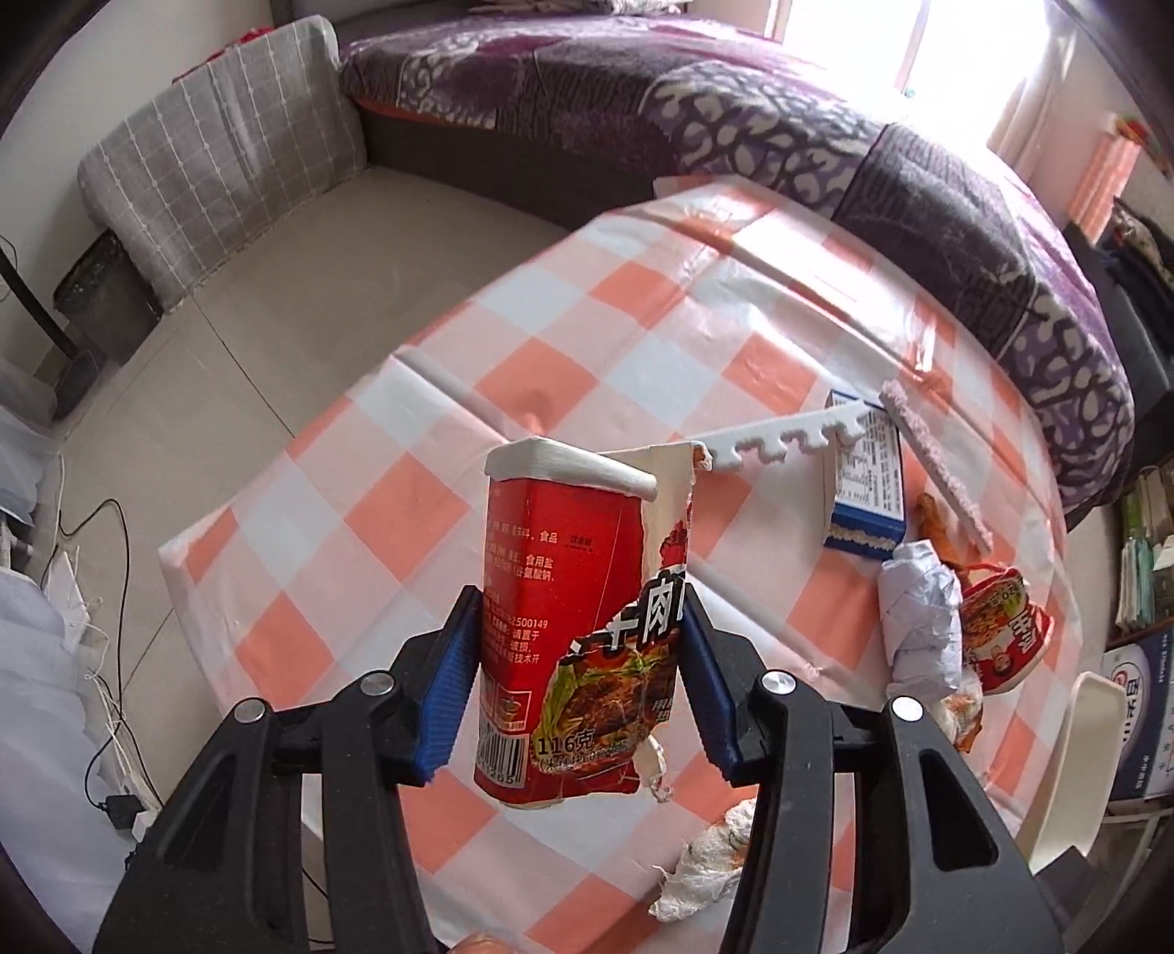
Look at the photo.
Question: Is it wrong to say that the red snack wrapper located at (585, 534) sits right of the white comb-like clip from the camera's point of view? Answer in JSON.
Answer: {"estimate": "yes"}

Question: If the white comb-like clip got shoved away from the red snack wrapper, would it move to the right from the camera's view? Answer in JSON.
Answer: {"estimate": "yes"}

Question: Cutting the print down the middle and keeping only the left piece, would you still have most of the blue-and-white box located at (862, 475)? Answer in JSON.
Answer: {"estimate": "no"}

